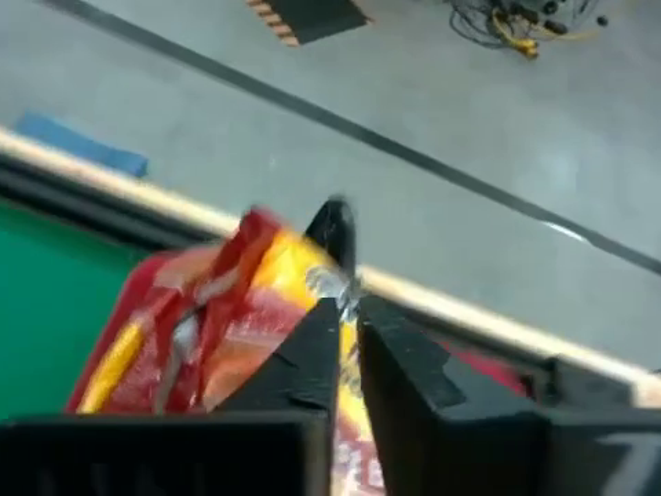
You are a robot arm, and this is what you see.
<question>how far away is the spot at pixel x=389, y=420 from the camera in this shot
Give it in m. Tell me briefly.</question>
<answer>0.08 m, roughly.</answer>
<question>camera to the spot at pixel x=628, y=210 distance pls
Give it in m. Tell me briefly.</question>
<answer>Estimated at 1.99 m.</answer>
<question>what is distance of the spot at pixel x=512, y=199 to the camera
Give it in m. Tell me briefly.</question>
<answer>About 1.74 m.</answer>
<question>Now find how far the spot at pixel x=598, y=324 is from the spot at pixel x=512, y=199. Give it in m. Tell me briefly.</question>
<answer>Straight line: 0.53 m.</answer>
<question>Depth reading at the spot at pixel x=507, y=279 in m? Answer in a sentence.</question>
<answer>It's about 1.52 m away.</answer>
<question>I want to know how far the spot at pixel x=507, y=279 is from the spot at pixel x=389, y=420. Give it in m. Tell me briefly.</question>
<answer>Roughly 1.55 m in a straight line.</answer>
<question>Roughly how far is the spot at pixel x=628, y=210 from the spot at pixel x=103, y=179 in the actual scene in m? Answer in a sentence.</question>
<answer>They're about 2.25 m apart.</answer>
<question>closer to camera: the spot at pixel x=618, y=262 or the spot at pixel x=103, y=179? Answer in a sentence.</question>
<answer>The spot at pixel x=103, y=179 is in front.</answer>
